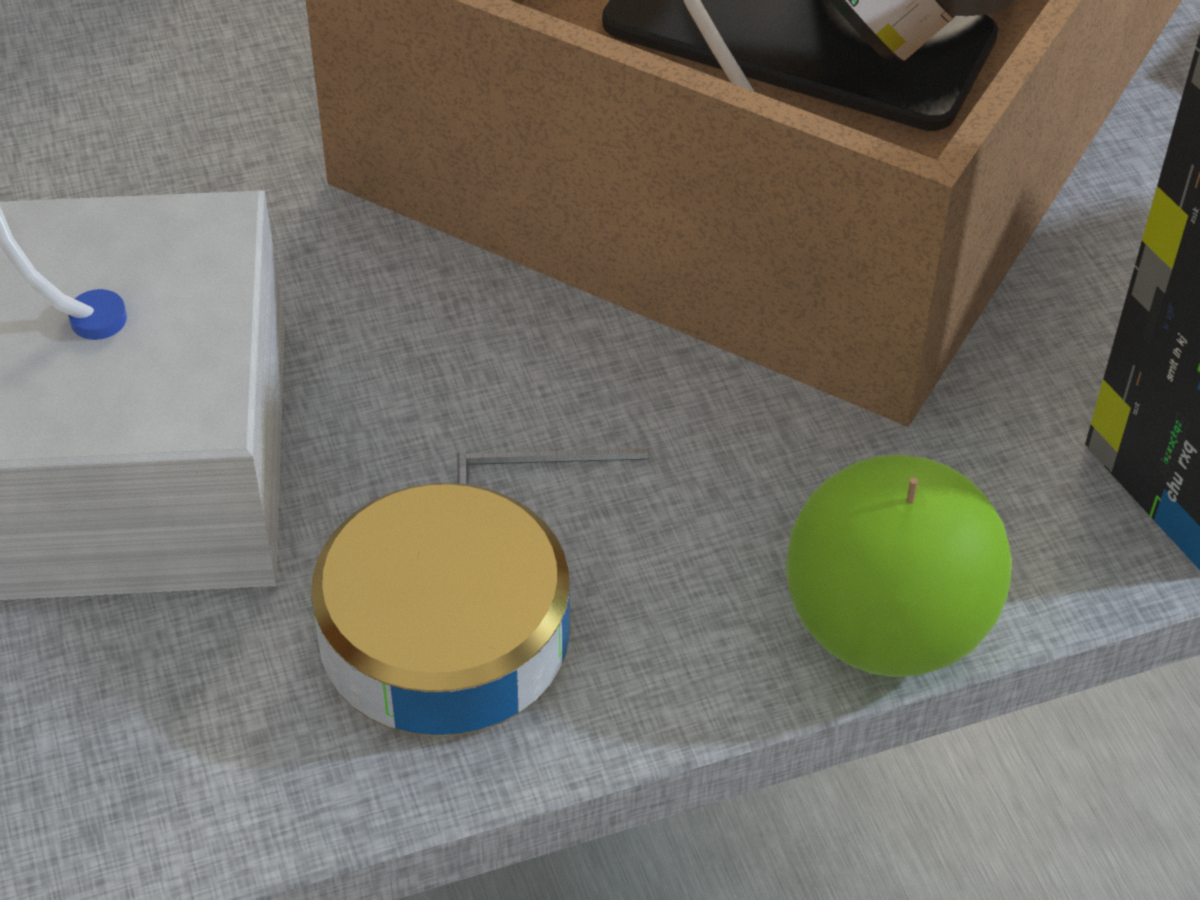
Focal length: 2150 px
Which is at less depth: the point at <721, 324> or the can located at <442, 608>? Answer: the can located at <442, 608>
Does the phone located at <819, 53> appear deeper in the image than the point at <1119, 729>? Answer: nope
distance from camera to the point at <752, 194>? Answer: 752 mm
